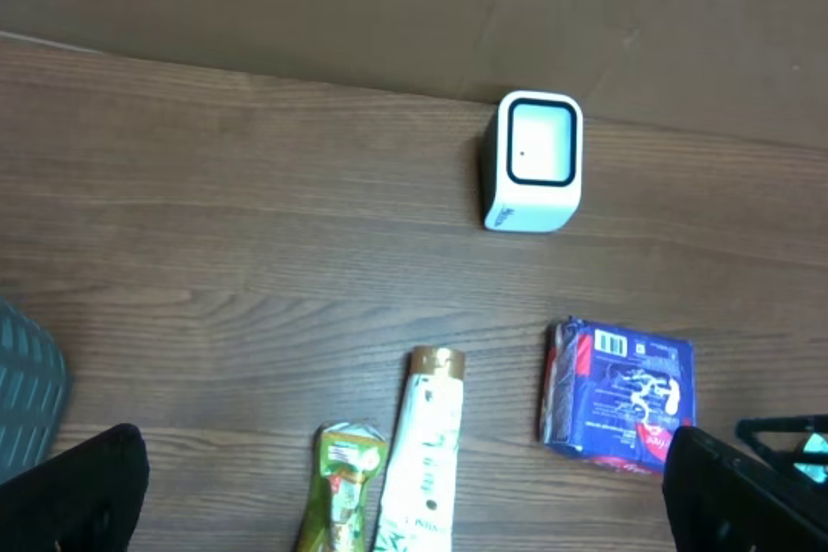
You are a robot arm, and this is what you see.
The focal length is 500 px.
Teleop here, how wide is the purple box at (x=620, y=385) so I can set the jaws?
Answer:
13.0 cm.
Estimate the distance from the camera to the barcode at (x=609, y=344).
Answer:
45.2 cm.
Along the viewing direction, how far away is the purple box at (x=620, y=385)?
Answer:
43.8 cm.
